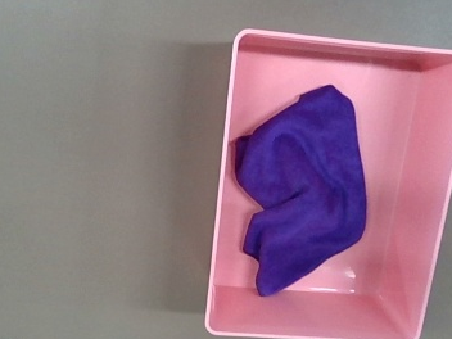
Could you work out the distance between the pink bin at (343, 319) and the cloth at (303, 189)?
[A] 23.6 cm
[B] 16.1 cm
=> B
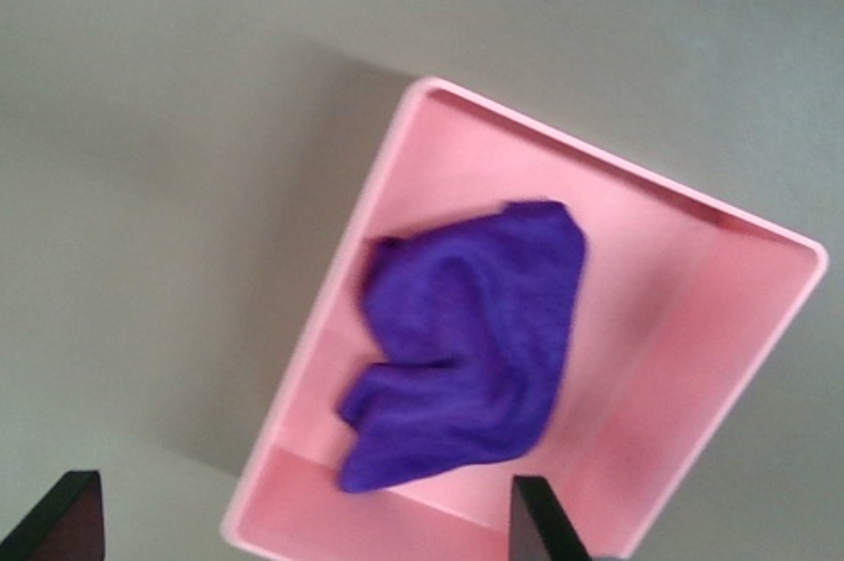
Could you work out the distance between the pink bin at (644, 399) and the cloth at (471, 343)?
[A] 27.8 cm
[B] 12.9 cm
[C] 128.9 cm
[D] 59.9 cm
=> B
